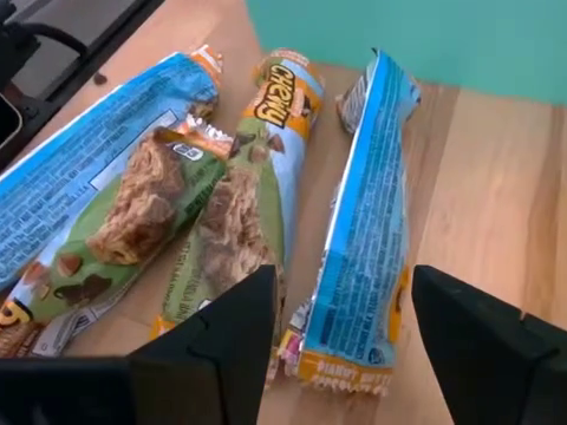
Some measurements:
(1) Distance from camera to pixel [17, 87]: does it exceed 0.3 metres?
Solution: no
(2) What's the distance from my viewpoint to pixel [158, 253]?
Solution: 0.150 metres
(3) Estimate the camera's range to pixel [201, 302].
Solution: 0.119 metres
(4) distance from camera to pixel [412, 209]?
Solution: 0.149 metres
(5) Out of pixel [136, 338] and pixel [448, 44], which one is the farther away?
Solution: pixel [448, 44]
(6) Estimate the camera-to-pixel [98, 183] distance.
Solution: 0.143 metres
